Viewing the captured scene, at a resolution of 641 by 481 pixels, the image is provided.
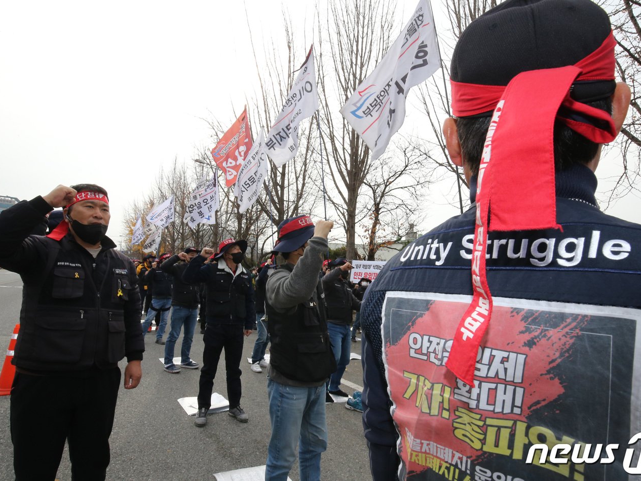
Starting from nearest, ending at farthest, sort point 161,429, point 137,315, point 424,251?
point 424,251 → point 137,315 → point 161,429

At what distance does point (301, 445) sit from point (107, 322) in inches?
62.3

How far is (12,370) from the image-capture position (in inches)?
210

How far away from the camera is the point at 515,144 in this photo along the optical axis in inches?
30.1

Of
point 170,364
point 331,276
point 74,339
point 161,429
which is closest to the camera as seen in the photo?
point 74,339

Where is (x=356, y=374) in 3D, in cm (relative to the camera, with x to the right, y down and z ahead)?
(66, 243, 732)

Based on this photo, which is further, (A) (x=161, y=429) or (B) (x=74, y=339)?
(A) (x=161, y=429)

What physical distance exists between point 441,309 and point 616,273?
1.03 feet

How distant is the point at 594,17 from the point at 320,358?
8.09 feet

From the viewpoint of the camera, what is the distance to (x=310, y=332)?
2.90m

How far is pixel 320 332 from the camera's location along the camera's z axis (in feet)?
9.71

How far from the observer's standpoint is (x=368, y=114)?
4.95m

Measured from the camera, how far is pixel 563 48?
2.77 ft

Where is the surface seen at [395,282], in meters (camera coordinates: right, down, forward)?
(0.19, 0.10, 1.01)

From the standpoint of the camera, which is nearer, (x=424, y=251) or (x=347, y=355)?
(x=424, y=251)

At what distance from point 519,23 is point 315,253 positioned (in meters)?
1.77

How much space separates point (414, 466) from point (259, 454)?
3.47 m

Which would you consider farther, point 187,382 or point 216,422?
point 187,382

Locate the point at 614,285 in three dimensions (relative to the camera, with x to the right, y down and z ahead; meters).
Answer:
(0.49, 0.07, 0.67)

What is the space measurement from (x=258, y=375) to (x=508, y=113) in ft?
22.4

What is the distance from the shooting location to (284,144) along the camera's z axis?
658 centimetres

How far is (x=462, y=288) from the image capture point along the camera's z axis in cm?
83

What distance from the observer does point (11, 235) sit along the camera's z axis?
7.49ft
